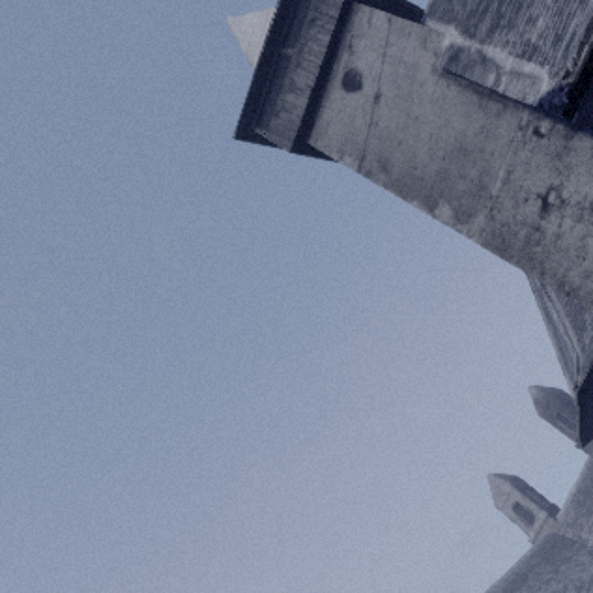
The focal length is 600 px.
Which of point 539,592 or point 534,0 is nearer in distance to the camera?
point 534,0

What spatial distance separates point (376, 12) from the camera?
36.0ft

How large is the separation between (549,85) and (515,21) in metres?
2.42

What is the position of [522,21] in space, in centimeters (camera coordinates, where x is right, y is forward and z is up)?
(302, 725, 371)

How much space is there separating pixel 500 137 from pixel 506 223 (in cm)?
143

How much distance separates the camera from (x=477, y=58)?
8050 millimetres

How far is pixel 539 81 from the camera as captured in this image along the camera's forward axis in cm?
608

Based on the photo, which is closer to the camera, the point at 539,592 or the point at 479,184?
the point at 479,184

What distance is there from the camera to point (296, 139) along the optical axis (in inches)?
495

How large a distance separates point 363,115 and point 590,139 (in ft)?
15.4

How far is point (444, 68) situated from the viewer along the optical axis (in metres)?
9.90

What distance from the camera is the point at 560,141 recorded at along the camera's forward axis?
27.5ft

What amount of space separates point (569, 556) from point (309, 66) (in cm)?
2429

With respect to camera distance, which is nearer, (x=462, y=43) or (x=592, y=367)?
(x=462, y=43)

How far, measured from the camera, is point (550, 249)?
866 cm

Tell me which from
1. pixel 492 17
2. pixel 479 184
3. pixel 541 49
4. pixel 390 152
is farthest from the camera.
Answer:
pixel 390 152

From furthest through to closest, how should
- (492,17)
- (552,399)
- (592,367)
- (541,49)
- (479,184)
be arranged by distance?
1. (552,399)
2. (592,367)
3. (479,184)
4. (492,17)
5. (541,49)

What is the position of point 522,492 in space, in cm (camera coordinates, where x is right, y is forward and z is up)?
(1191, 3097, -1008)

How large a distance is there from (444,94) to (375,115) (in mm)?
1633

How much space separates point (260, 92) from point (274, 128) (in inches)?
37.1

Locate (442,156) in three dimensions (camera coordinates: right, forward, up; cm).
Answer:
(258, 1005, 250)

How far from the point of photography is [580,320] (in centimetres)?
1261

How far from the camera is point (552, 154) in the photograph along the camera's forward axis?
850 centimetres
